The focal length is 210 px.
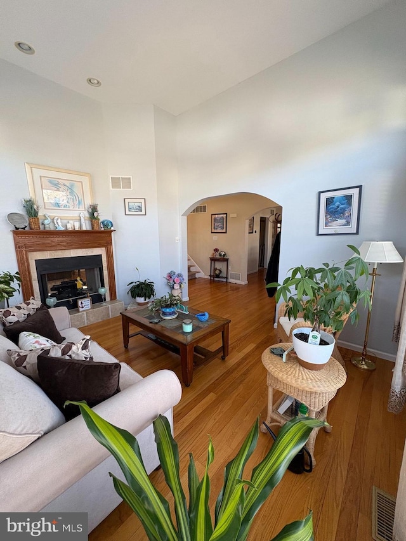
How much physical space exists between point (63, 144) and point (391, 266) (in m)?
4.80

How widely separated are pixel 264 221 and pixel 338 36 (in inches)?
211

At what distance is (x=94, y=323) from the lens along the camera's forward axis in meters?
3.59

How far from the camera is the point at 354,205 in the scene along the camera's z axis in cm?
247

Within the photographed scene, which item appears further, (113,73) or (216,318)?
(113,73)

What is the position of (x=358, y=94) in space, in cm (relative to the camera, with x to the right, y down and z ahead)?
(170, -193, 235)

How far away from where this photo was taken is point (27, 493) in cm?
74

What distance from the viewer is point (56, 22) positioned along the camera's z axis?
228 cm

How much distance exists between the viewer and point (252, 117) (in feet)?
10.5

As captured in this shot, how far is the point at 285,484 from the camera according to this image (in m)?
1.25

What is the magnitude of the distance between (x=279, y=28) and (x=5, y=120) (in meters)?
3.59

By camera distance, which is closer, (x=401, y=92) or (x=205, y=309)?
(x=401, y=92)

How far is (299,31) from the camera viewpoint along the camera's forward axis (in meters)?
2.44

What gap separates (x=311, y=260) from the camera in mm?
2895

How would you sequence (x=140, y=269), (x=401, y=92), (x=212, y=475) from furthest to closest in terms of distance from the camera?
(x=140, y=269) > (x=401, y=92) > (x=212, y=475)

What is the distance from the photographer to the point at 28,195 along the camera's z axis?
310cm

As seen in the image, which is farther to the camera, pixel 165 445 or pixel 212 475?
pixel 212 475

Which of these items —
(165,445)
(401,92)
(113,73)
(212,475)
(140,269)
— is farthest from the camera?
(140,269)

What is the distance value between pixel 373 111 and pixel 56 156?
13.8 feet

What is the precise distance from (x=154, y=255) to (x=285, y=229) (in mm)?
2469

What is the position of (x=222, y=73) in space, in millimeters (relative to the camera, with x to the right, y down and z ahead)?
(278, -2838, 3082)

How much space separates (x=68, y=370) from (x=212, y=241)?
596 cm

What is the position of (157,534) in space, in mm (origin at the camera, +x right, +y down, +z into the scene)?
(-144, 823, 668)
